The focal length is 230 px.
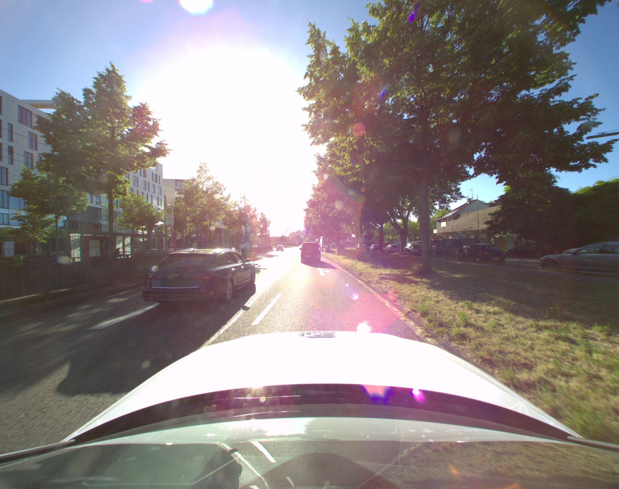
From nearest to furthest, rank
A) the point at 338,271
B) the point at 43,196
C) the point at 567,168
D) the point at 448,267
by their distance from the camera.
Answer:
the point at 567,168
the point at 448,267
the point at 338,271
the point at 43,196

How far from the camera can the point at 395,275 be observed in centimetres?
989

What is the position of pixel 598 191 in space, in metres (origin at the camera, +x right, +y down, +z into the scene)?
(26.99, -4.86, 21.98)

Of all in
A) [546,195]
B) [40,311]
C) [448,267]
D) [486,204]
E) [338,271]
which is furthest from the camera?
[486,204]

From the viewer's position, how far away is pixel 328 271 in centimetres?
1396

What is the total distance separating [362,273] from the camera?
37.8 feet

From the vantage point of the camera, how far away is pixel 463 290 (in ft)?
21.7

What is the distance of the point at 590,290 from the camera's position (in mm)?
5821

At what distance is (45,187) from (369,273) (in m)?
23.0

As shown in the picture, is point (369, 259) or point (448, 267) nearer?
point (448, 267)

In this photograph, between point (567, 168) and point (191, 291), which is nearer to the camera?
point (191, 291)

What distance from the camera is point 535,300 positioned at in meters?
5.17

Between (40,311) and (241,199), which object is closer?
(40,311)

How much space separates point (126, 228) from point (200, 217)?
1420 cm

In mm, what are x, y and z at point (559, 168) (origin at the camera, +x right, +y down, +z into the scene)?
(8196, -2459, 7729)

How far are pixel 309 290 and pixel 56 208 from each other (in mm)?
20969

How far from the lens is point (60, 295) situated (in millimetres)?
6346

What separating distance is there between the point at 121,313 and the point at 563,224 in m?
33.2

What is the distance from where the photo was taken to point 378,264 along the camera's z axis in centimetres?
1601

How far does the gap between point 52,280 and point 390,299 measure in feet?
29.8

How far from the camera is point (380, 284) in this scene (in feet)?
27.5

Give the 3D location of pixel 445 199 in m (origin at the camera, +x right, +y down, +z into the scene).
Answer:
(16.03, -5.21, 28.09)

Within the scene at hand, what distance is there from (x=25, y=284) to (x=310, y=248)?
1531 centimetres
